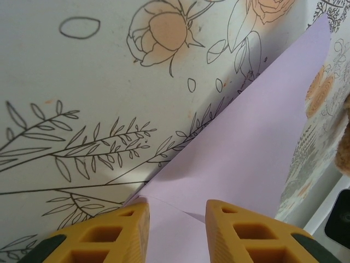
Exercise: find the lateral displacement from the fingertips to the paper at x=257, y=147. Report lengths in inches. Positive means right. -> 2.0
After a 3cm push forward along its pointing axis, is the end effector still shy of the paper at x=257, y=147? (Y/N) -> Y.
